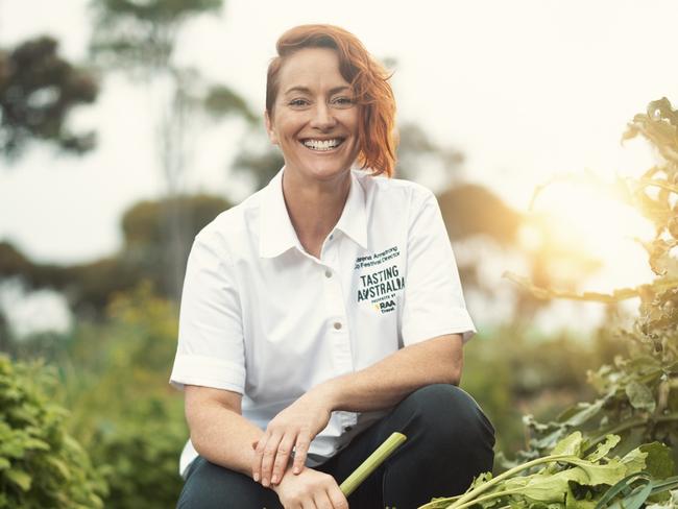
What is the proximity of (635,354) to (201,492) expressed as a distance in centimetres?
106

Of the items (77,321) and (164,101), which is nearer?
(77,321)

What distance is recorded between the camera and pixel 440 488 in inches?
83.6

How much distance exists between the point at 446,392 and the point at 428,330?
190 millimetres

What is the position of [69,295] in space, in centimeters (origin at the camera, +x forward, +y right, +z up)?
(1989, -545, -83)

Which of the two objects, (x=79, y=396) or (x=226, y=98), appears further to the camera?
(x=226, y=98)

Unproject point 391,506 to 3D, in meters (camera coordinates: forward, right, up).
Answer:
(2.15, 0.12, -0.55)

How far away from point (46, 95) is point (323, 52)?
26.6ft

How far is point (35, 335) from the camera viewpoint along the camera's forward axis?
287 inches

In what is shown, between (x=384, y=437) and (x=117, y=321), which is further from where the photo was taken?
(x=117, y=321)

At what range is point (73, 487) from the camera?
289 centimetres

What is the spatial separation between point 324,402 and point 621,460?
2.11ft

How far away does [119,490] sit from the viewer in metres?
4.44

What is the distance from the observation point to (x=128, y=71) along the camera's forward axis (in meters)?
19.7

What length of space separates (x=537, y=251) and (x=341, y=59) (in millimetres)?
15541

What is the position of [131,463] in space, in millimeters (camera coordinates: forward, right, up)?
(4609, -970, -979)

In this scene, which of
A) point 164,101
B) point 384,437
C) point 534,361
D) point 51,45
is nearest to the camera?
point 384,437

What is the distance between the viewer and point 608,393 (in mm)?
2404

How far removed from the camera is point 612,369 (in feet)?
8.70

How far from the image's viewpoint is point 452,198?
23438mm

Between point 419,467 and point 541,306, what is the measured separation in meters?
13.9

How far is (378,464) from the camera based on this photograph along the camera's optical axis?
203cm

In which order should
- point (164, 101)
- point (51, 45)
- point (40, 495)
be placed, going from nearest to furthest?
point (40, 495), point (51, 45), point (164, 101)
